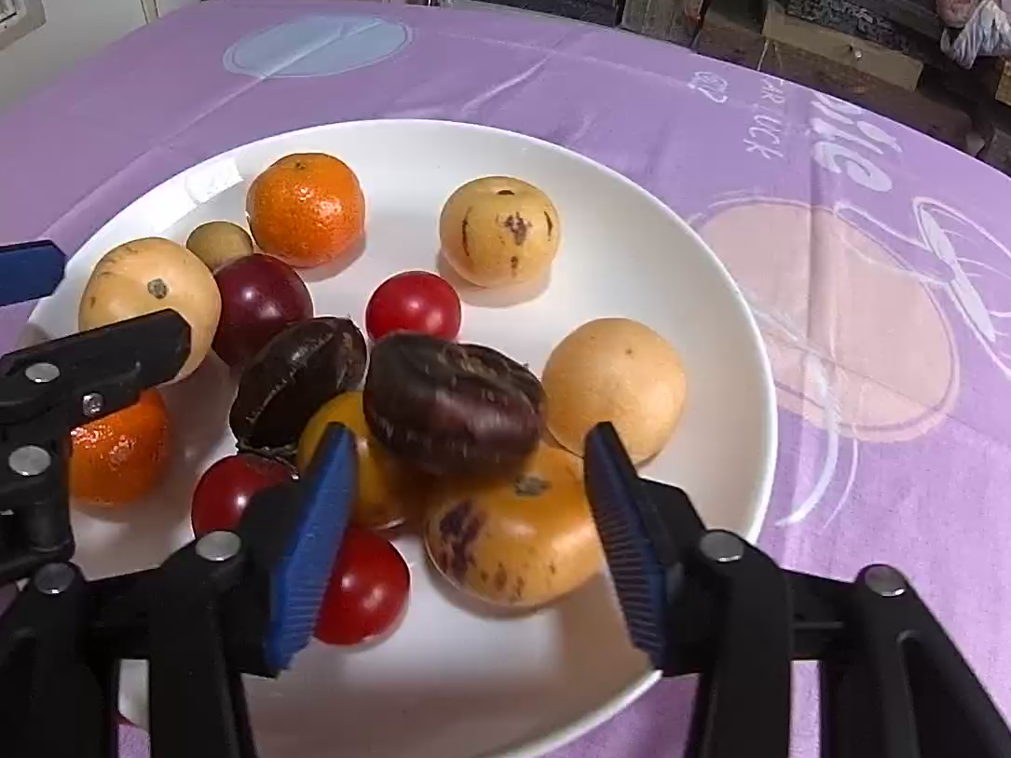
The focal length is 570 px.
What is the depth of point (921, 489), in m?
0.162
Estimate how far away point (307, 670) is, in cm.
12.3
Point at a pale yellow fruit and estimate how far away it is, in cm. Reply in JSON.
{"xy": [614, 370], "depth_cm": 15.8}
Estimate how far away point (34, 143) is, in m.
0.349
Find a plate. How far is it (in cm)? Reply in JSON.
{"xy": [469, 693], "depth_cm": 11.5}
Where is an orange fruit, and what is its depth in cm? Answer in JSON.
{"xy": [303, 205], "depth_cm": 20.6}
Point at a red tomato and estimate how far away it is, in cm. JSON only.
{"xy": [417, 302], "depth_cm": 18.3}
